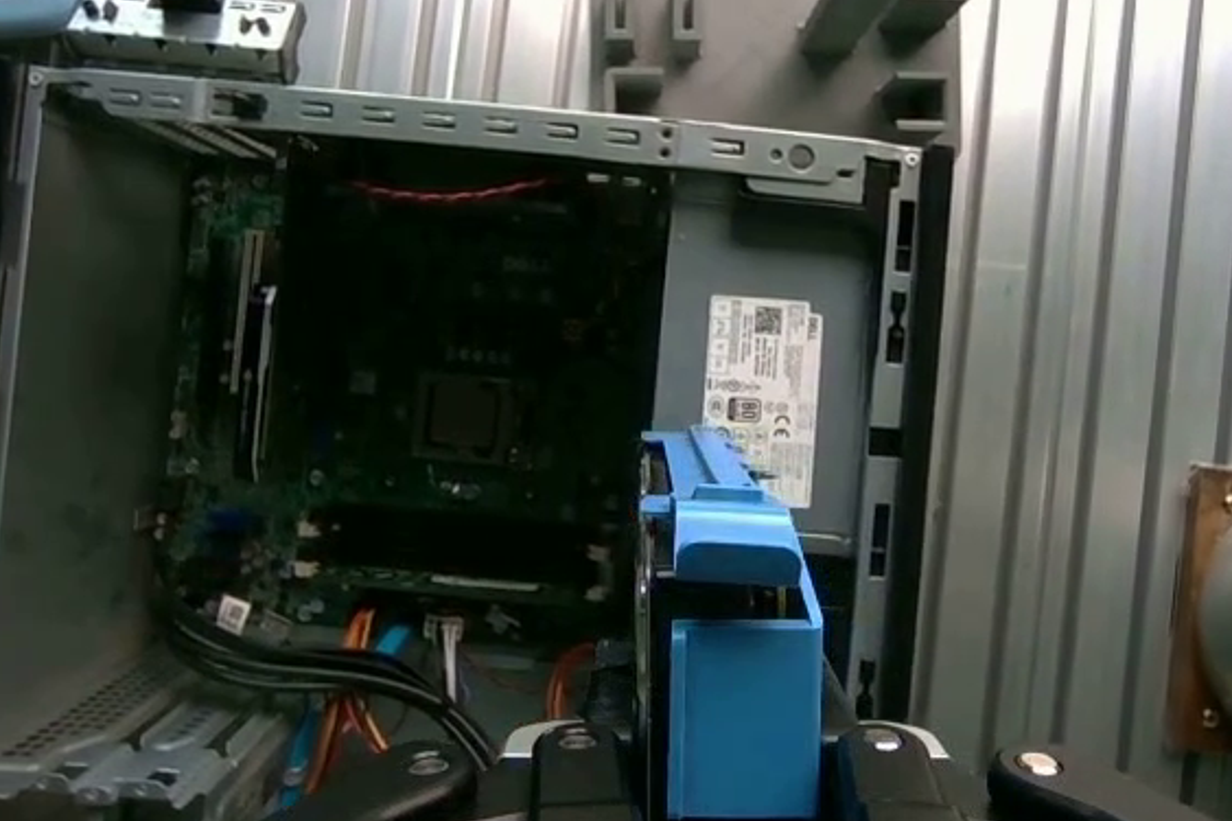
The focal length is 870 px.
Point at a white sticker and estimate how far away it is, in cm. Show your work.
Position in the image: (762, 342)
Edges: (705, 397), (815, 405)
Size in the image = √((815 − 705)² + (405 − 397)²) = 110 px
True size ≈ 4.1 cm
Distance = focal length × true size ÷ size in the image = 870 × 4.1 ÷ 110 = 32.4 cm
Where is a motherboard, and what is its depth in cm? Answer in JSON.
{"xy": [412, 397], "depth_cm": 45.8}
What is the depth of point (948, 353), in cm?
48.7
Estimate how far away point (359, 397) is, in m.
0.46
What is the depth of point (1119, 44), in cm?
49.5
